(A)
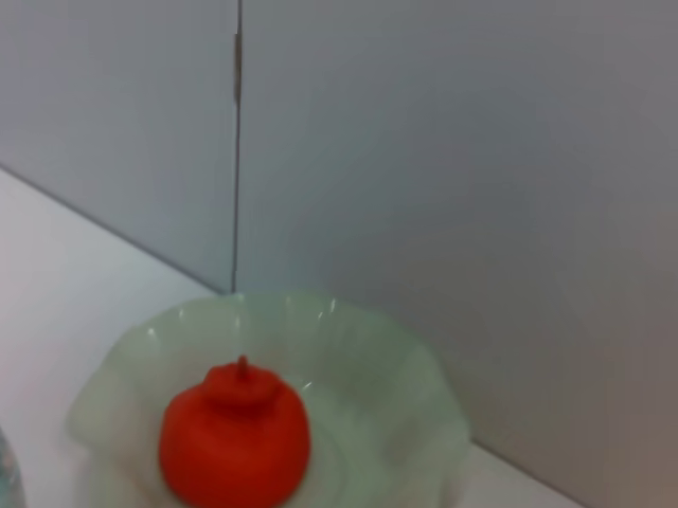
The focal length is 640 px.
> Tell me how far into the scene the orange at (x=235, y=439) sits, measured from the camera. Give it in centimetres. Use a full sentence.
The depth of the orange at (x=235, y=439) is 34.7 centimeters.
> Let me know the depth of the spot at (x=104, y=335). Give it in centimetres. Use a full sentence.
The camera depth at the spot at (x=104, y=335) is 48.1 centimeters.
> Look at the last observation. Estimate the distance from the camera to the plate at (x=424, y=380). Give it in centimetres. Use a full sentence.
The range from the camera to the plate at (x=424, y=380) is 39.7 centimeters.
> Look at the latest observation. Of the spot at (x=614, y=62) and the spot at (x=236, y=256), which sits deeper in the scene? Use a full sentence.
Checking the spot at (x=614, y=62) against the spot at (x=236, y=256), the farther from the camera turns out to be the spot at (x=236, y=256).
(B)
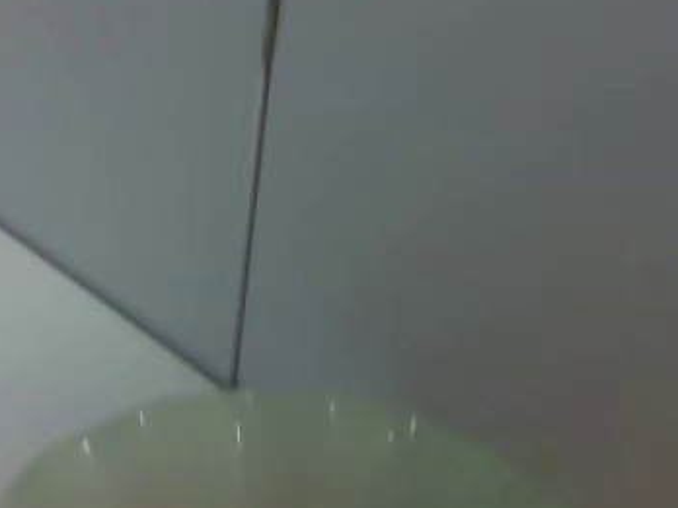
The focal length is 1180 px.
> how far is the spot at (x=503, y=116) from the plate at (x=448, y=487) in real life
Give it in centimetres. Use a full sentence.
Measured point to point, the plate at (x=448, y=487) and the spot at (x=503, y=116) are 14.0 centimeters apart.
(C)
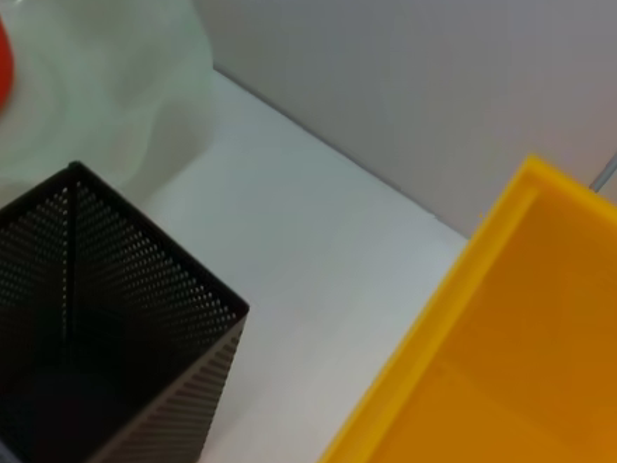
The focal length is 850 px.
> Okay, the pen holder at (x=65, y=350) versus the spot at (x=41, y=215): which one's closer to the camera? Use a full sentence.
Comparing the pen holder at (x=65, y=350) and the spot at (x=41, y=215), the smaller distance from the camera belongs to the spot at (x=41, y=215).
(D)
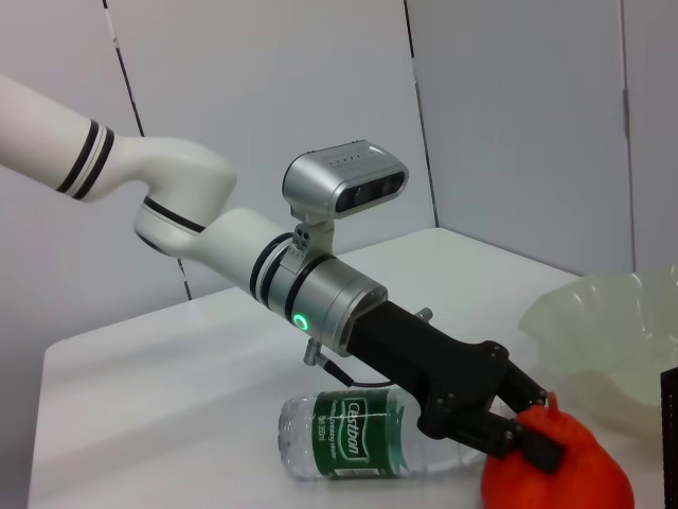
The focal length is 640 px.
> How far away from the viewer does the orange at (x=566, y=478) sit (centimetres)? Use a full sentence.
The orange at (x=566, y=478) sits 34.8 centimeters from the camera.
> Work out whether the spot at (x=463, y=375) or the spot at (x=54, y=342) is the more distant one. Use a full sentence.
As for the spot at (x=463, y=375) and the spot at (x=54, y=342), the farther away is the spot at (x=54, y=342).
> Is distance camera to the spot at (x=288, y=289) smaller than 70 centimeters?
Yes.
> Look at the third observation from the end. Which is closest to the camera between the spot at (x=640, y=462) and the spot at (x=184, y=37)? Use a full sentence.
Between the spot at (x=640, y=462) and the spot at (x=184, y=37), the lens is nearest to the spot at (x=640, y=462).
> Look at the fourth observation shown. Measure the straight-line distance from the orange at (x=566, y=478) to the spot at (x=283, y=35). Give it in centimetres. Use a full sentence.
The estimated distance from the spot at (x=283, y=35) to the orange at (x=566, y=478) is 70.1 centimeters.
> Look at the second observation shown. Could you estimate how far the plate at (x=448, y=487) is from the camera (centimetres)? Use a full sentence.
The z-distance from the camera to the plate at (x=448, y=487) is 43.8 centimeters.
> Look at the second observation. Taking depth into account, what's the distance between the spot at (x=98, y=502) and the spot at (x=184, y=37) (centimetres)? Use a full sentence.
The direct distance between the spot at (x=98, y=502) and the spot at (x=184, y=37) works out to 19.3 centimeters.
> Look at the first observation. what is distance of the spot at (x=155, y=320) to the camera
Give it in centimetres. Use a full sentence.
Seen from the camera, the spot at (x=155, y=320) lies at a depth of 40.8 centimeters.
